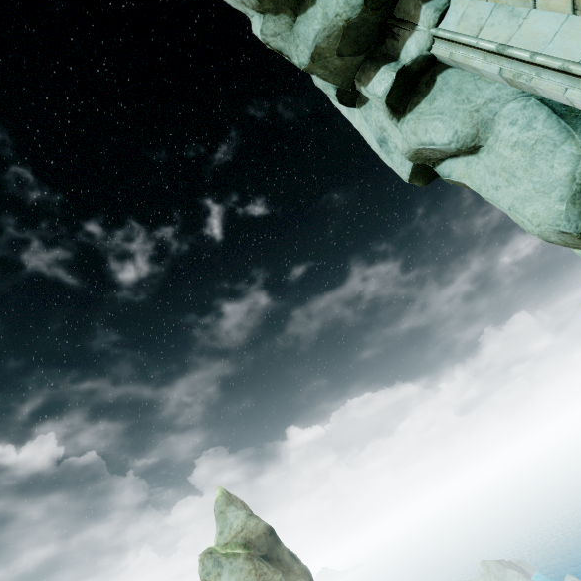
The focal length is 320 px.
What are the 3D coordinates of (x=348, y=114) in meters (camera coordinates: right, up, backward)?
(1.66, 4.96, -9.09)

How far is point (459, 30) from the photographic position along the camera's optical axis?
4.59 metres

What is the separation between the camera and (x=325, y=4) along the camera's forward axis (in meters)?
5.54

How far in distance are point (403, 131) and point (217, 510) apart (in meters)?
47.5

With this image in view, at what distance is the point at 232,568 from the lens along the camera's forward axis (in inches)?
1340

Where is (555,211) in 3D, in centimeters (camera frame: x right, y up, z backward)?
(390, 115, -467)

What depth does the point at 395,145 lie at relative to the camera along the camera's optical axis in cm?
691

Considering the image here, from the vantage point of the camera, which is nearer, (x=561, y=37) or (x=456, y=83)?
(x=561, y=37)

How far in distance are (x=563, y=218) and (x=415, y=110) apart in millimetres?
3178

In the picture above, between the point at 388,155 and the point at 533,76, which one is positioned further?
the point at 388,155

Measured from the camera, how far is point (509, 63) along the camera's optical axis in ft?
13.6

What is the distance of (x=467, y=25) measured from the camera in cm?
450

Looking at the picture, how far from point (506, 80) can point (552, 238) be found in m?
2.42

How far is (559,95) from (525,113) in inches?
39.9

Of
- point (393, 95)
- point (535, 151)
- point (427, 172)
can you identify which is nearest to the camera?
point (535, 151)

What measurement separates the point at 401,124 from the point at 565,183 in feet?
10.3

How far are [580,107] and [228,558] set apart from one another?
150ft

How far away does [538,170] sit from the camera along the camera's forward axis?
4.74m

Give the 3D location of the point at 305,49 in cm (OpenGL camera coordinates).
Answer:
(31, 464, -622)

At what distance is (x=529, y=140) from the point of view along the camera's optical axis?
4.76 meters

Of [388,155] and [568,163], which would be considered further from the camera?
[388,155]

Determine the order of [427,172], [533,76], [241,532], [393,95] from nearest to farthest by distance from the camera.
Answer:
[533,76], [393,95], [427,172], [241,532]

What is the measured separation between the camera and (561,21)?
11.8ft
